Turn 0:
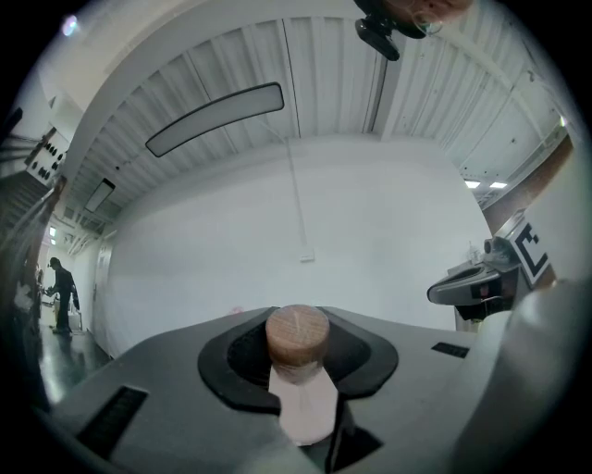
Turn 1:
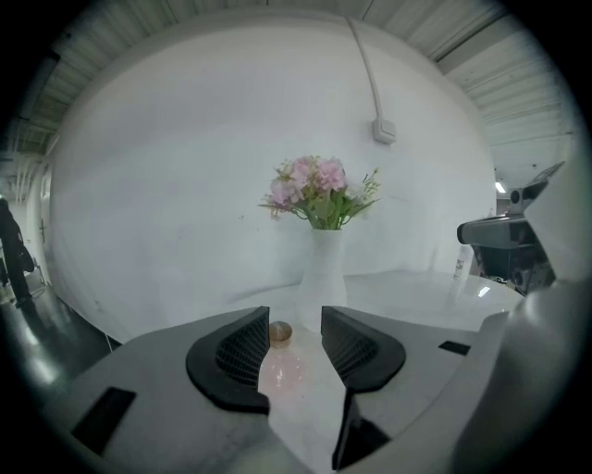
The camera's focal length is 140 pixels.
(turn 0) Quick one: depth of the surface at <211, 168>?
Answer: The camera is 1350 millimeters from the surface at <211, 168>.
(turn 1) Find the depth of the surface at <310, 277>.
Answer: I'd estimate 250 millimeters.
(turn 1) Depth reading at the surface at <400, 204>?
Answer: 506 millimeters.
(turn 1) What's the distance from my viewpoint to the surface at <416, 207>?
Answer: The depth is 520 millimeters.
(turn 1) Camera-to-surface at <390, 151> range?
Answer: Around 463 millimeters.
